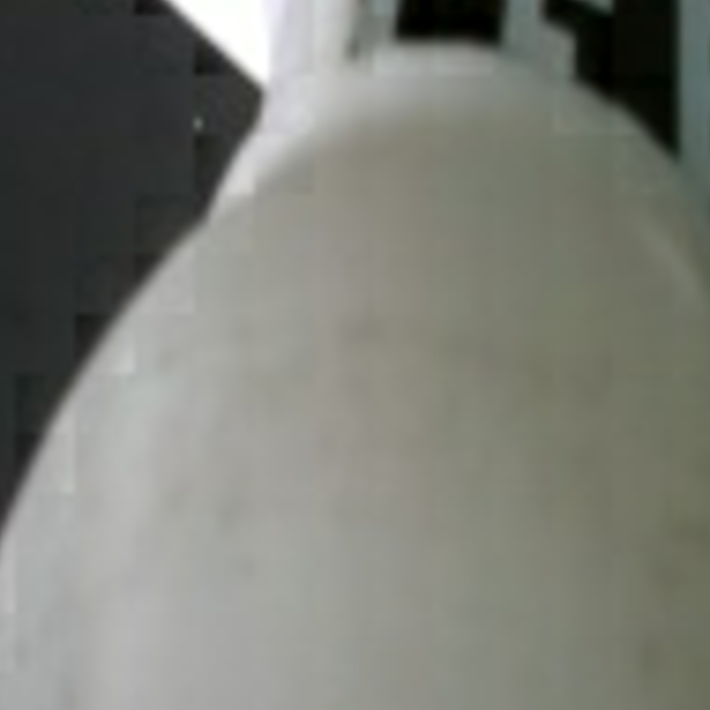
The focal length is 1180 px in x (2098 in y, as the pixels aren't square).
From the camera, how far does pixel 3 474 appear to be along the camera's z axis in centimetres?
27.3

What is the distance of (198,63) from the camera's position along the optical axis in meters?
0.228

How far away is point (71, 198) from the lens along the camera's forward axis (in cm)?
24.2

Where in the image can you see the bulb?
[414,541]

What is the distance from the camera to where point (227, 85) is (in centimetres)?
23.0

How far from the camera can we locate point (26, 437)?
0.268 metres

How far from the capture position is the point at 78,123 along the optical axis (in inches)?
9.26
